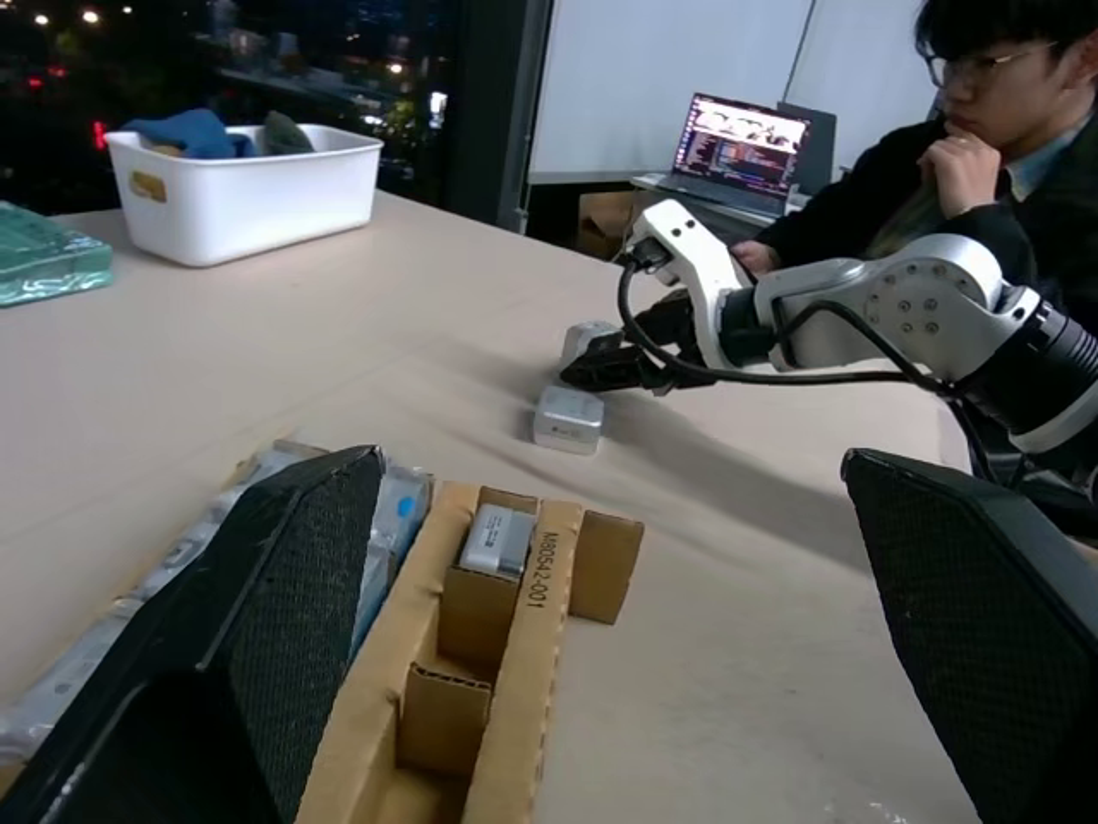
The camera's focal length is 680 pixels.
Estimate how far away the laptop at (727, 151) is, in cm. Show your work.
Real size ≈ 26.7 cm
Endpoints: (680, 139), (794, 169)
Apparent size = √((794 − 680)² + (169 − 139)²) = 118 px
Depth = focal length × real size / apparent size = 680 × 26.7 / 118 = 153.9 cm
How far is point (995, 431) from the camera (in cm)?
35.8
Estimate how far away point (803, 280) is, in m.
0.359
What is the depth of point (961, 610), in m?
0.074
